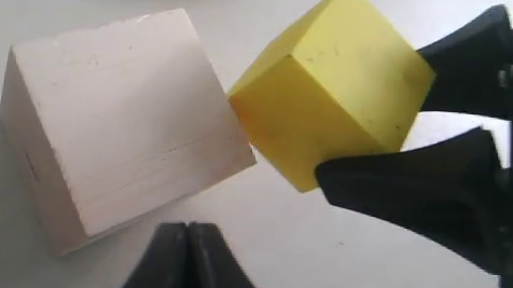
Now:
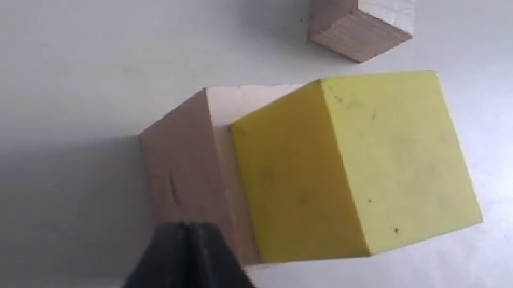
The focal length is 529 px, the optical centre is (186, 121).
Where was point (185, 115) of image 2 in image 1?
[11, 83]
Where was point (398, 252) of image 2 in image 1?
hidden
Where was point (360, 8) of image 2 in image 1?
out of view
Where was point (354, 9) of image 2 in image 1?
out of view
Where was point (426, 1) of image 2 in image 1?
out of view
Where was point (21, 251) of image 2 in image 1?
out of view
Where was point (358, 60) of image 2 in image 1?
out of view
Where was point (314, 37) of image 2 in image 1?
out of view
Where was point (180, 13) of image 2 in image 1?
out of view
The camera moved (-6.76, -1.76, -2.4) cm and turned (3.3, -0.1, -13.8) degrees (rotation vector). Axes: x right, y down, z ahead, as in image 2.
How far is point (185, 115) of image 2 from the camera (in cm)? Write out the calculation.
Same point in image 1: (11, 83)
Lens distortion: small
With the camera's turn undone = (11, 83) rotated by (-3.3, 0.1, 13.8) degrees = (23, 73)
Parallax in x = 23 - 185 = -162 px
Pixels from centre = 23 - 186 = -163 px
Depth = (focal length × move right - pixels from centre × move ahead) / parallax = (529 × (-6.76) - (-163) × (-2.4)) / (-162) = (-3576.04 - 391.2) / (-162) = -3967.24 / (-162) = 24.5 cm
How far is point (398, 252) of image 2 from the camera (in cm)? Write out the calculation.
Same point in image 1: hidden, so can't triangulate
Depth ≈ 35.8 cm
